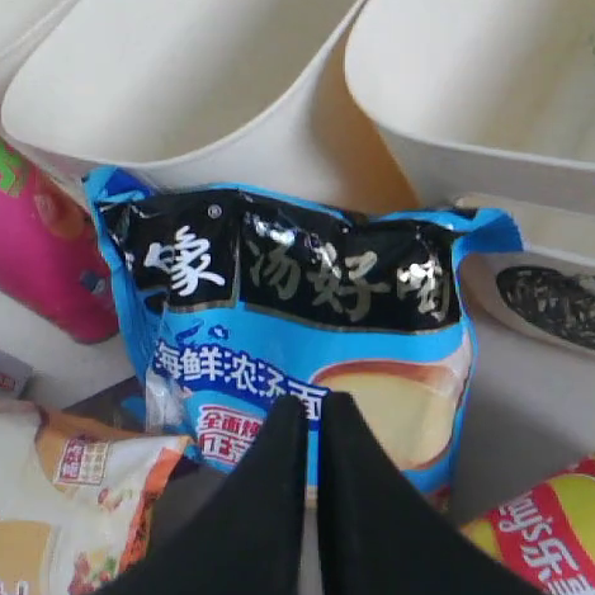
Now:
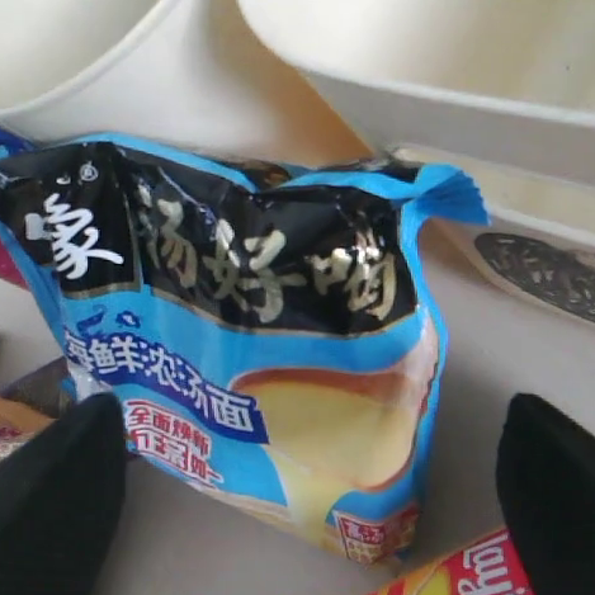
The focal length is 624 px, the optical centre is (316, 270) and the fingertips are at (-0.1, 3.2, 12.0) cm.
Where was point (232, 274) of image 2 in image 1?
[333, 284]
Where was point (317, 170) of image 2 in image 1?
[397, 211]
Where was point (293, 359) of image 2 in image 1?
[369, 353]
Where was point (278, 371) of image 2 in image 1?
[354, 363]
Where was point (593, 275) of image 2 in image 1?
[589, 298]
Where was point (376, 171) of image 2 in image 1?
[446, 211]
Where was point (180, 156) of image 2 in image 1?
[292, 200]
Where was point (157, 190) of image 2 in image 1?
[273, 224]
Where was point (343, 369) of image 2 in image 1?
[407, 360]
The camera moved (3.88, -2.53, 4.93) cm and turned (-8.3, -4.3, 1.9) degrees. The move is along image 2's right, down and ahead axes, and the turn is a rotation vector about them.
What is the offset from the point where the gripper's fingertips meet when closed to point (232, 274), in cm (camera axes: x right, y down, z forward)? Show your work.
In image 1: (333, 284)
Lens distortion: small
With the camera's turn undone = (333, 284) rotated by (8.3, 4.3, -1.9) degrees = (379, 192)
Shift in x = 379 − 232 = 147 px
Pixels from centre = 379 − 316 = 63 px
Depth = (focal length × move right − pixels from centre × move ahead) ÷ shift = (624 × 3.88 − 63 × 4.93) ÷ 147 = (2421.12 − 310.59) ÷ 147 = 2110.53 ÷ 147 = 14.4 cm
Right of the camera = (x − centre x) × depth ÷ focal length = (232 − 316) × 14.4 ÷ 624 = -1.9 cm
Down from the camera = (y − centre y) × depth ÷ focal length = (274 − 270) × 14.4 ÷ 624 = 0.1 cm
Offset = (right, down, depth) − fingertips = (-1.9, 0.1, 14.4) − (-0.1, 3.2, 12.0) = (-1.8, -3.1, 2.4) cm
Is that point where the fingertips would close? no
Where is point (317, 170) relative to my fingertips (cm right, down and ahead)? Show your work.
In image 1: (397, 211)
Lens distortion: small
With the camera's turn undone = (397, 211) rotated by (8.3, 4.3, -1.9) degrees = (444, 113)
Shift in x = 444 − 317 = 127 px
Pixels from centre = 444 − 316 = 128 px
Depth = (focal length × move right − pixels from centre × move ahead) ÷ shift = (624 × 3.88 − 128 × 4.93) ÷ 127 = (2421.12 − 631.04) ÷ 127 = 1790.08 ÷ 127 = 14.1 cm
Right of the camera = (x − centre x) × depth ÷ focal length = (317 − 316) × 14.1 ÷ 624 = 0.0 cm
Down from the camera = (y − centre y) × depth ÷ focal length = (170 − 270) × 14.1 ÷ 624 = -2.3 cm
Offset = (right, down, depth) − fingertips = (0.0, -2.3, 14.1) − (-0.1, 3.2, 12.0) = (0.1, -5.5, 2.1) cm
Is that point where the fingertips would close? no
